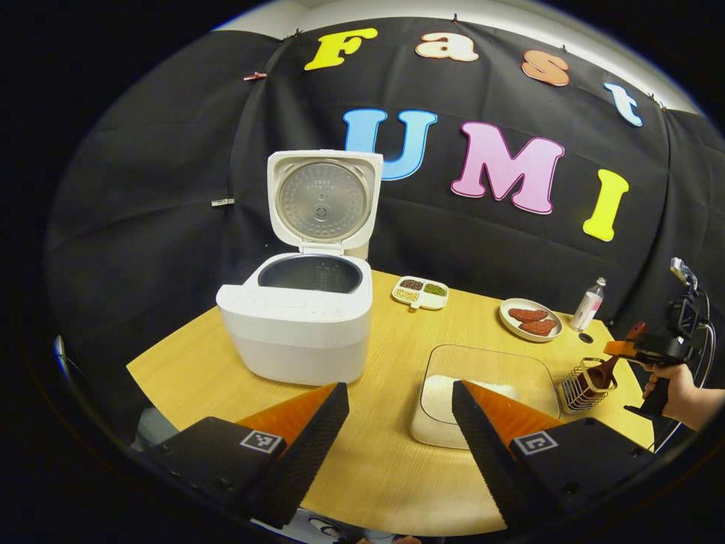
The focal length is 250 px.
depth check: pixel (241, 258) beyond pixel (458, 200)?
1: Yes
2: No
=> 1
depth check: pixel (561, 169) beyond pixel (248, 156)?
1: Yes
2: No
=> 2
depth check: pixel (397, 225) beyond pixel (487, 203)?
1: No
2: Yes
=> 2
Judging from the image, how far is pixel (458, 200) from pixel (487, 203)?
1: 9.7 cm
2: 15.5 cm
=> 1
